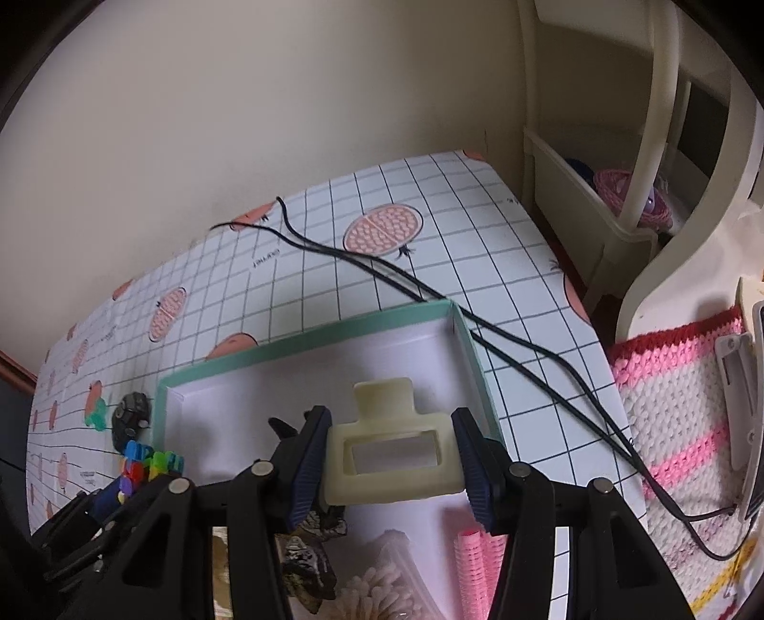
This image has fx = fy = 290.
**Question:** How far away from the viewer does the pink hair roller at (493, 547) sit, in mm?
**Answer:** 100 mm

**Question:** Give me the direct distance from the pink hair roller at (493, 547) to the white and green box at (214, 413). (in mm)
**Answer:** 200 mm

